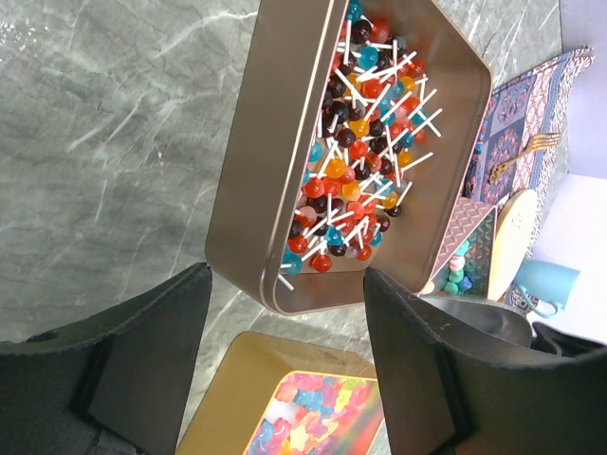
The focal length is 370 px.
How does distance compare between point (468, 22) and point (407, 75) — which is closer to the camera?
point (407, 75)

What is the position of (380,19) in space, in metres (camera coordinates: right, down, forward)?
(0.051, -0.137, 0.240)

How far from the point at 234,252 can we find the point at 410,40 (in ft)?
0.643

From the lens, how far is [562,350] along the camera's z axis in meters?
0.395

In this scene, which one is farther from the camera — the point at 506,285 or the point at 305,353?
the point at 506,285

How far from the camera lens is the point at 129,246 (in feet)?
0.606

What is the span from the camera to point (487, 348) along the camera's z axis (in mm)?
72

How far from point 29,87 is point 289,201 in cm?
11.0

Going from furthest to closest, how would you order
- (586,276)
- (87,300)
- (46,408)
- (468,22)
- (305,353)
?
1. (586,276)
2. (468,22)
3. (305,353)
4. (87,300)
5. (46,408)

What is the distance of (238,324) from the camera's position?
0.254 meters

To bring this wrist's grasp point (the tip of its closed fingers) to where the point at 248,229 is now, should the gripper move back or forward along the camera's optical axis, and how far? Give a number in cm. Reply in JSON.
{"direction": "forward", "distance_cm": 3.7}

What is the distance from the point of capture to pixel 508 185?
56.6cm

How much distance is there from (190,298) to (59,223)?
8.2 cm

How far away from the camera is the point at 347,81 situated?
227 millimetres

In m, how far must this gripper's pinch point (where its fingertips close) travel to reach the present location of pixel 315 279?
0.122

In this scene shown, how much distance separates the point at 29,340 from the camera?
71 mm

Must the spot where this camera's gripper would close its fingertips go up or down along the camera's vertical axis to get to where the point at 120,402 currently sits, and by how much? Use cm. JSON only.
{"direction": "down", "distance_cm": 1.9}

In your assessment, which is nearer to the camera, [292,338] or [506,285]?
[292,338]

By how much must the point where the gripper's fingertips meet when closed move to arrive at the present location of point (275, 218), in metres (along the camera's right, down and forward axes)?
(-0.006, -0.023, 0.023)

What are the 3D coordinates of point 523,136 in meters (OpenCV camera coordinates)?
(0.325, -0.137, 0.541)

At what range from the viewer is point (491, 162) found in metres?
0.486

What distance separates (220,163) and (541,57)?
515 mm

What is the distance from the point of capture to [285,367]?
9.13 inches

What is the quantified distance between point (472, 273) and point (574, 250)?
510mm

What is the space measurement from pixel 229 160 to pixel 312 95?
0.203ft

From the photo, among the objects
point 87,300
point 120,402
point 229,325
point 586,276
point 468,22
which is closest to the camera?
point 120,402

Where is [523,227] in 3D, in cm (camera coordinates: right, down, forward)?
(40.0, -0.3, 66.6)
